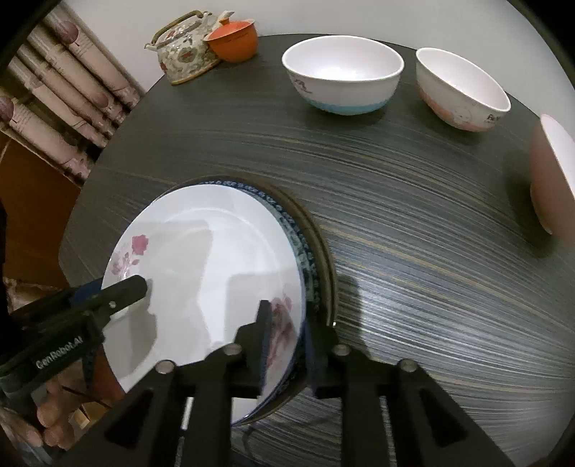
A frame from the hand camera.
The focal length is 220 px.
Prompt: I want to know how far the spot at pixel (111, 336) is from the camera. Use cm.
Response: 13.5 cm, roughly.

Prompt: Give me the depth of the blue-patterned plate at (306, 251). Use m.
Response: That's 0.127 m.

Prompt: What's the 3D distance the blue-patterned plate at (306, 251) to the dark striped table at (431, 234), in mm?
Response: Estimated: 102 mm.

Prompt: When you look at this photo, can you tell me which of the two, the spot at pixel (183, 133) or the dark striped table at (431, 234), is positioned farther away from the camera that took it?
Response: The spot at pixel (183, 133) is further.

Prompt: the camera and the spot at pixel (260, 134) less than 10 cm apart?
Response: No.

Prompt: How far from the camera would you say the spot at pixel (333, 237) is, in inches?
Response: The spot at pixel (333, 237) sits about 6.2 in away.

